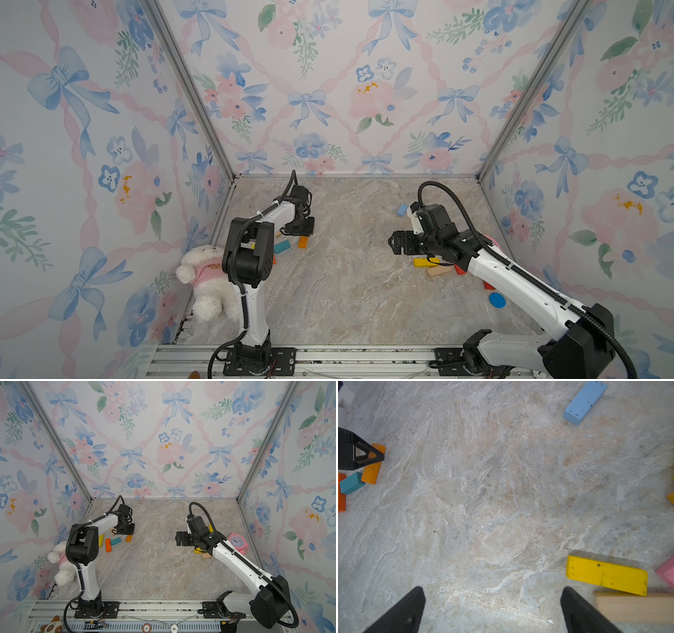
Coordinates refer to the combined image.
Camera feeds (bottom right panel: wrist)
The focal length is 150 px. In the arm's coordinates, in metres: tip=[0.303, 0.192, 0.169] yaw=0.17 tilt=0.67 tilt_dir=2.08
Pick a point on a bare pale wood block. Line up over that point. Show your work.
Bare pale wood block: at (637, 607)
Going straight down, the gripper lands at: (519, 560)
Offset right in the image ≈ 0.153 m
Offset up in the image ≈ -0.048 m
Image right, in the arm's axes = (cos(yaw), sin(yaw)) = (cos(0.17), sin(0.17)) = (0.986, 0.169)
Image up, in the arm's axes = (-sin(yaw), cos(yaw)) = (-0.169, 0.986)
Move = offset right × image right + offset up × image up = 0.153 × (0.986, 0.169) + (-0.048) × (-0.169, 0.986) = (0.159, -0.021) m
Target = tip + move = (0.303, 0.192) + (0.159, -0.021) = (0.462, 0.171) m
Length of the move = √(0.159² + (-0.021)²) = 0.160 m
Lined up before the move (within 0.02 m)? 0.160 ≥ 0.02, so no
